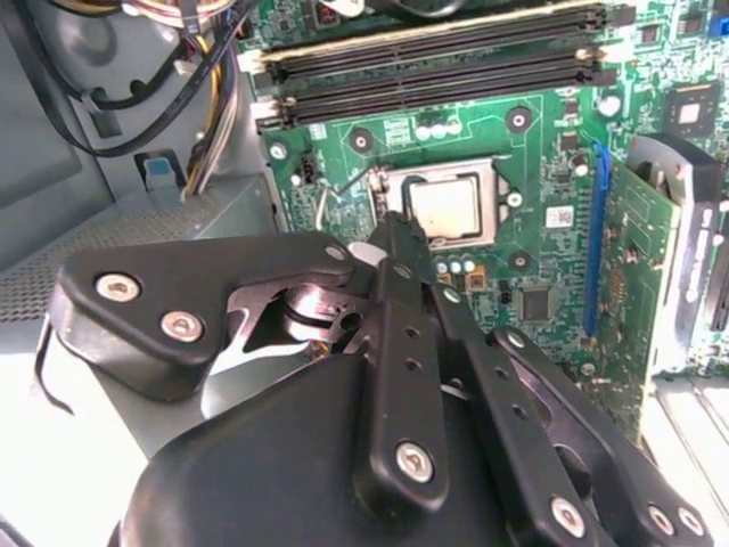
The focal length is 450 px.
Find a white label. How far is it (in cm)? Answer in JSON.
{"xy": [560, 217], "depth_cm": 23.0}
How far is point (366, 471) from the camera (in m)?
0.06
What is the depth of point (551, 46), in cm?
19.1
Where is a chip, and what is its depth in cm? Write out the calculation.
Location: (691, 105)
Edges: (691, 86), (691, 136)
Size in pixels = 136 - 86 = 50 px
True size ~ 2.2 cm
Distance = focal length * true size / size in pixels = 450 * 2.2 / 50 = 19.8 cm
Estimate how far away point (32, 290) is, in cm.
16.9
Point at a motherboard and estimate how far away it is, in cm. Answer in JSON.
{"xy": [490, 122], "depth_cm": 21.2}
